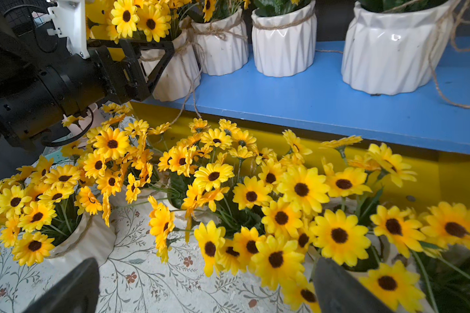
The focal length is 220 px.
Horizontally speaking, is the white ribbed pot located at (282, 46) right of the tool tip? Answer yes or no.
Yes
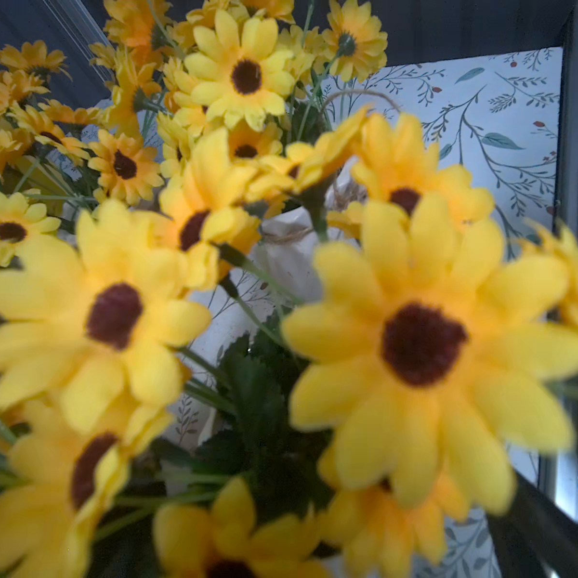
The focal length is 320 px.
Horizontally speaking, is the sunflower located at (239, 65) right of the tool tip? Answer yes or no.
No
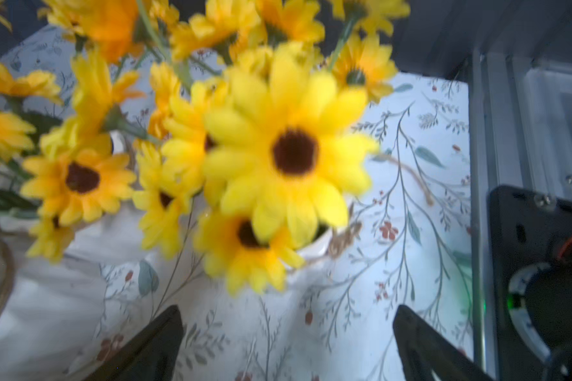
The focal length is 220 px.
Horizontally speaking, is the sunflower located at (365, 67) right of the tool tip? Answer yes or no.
Yes
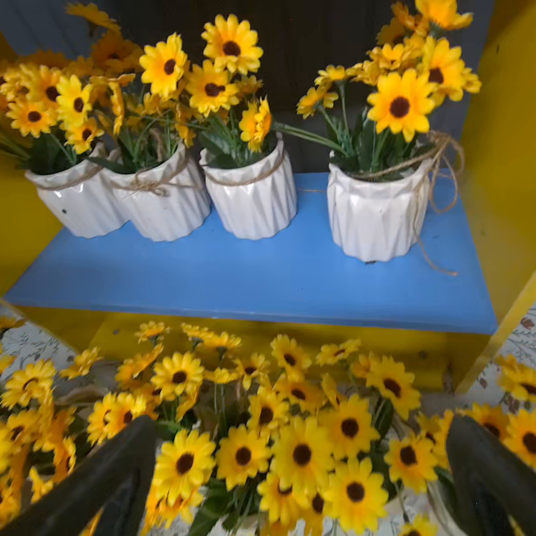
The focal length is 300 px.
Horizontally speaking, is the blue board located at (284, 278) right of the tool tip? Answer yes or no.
No
